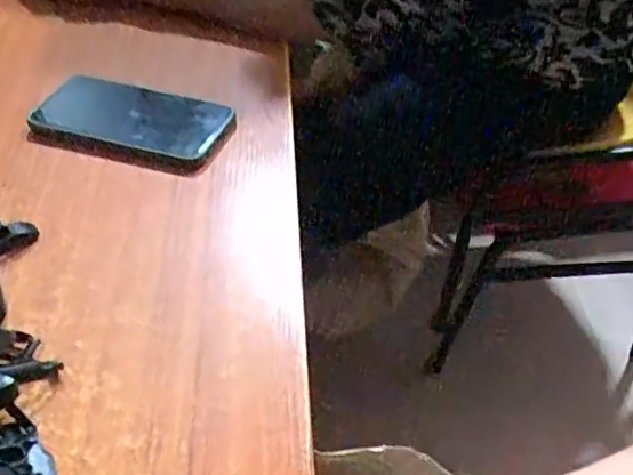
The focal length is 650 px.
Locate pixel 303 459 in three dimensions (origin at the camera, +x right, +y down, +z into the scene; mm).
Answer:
(-7, 116, 338)

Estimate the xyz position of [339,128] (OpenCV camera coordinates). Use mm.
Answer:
(30, -139, 830)

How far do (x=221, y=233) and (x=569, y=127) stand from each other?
517mm

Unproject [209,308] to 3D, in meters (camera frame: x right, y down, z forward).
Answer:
(-0.068, 0.046, 0.416)

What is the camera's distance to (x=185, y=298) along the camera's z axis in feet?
1.383

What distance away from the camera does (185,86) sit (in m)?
0.630

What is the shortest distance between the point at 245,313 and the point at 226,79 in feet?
0.909

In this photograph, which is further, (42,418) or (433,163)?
(433,163)

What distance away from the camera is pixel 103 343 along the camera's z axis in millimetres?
395

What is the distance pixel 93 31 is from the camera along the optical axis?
658mm

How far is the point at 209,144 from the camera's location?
52.3cm

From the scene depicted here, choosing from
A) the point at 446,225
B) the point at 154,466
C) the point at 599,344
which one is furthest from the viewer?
the point at 599,344

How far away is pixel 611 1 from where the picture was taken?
0.716 m

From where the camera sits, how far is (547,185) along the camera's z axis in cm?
82.0

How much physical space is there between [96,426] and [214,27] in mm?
480

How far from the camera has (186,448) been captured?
345 mm

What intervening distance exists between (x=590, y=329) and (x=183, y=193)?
787mm

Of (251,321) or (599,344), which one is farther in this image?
(599,344)

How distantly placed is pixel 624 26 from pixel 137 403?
0.672m

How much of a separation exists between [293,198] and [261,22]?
286 mm

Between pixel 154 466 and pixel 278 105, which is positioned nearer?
pixel 154 466

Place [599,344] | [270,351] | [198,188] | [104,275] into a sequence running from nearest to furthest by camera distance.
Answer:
1. [270,351]
2. [104,275]
3. [198,188]
4. [599,344]

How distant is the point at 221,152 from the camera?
0.529 m
